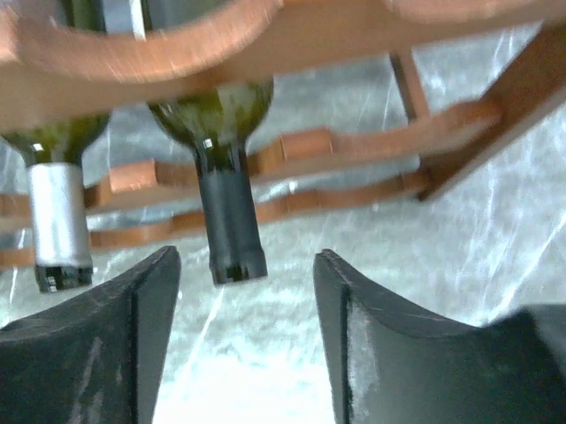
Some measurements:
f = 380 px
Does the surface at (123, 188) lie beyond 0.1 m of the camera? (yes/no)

yes

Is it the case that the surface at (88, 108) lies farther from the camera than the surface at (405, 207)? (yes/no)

no

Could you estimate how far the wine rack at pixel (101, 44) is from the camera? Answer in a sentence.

The distance from the camera to the wine rack at pixel (101, 44) comes out to 0.115 m.

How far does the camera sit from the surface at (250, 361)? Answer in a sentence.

In this image, the depth of the surface at (250, 361) is roughly 0.322 m.

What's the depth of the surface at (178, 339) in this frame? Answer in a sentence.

The surface at (178, 339) sits 0.328 m from the camera.

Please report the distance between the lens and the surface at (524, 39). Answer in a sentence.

The estimated depth of the surface at (524, 39) from the camera is 0.388 m.

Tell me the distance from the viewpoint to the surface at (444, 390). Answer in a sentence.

Seen from the camera, the surface at (444, 390) lies at a depth of 0.047 m.

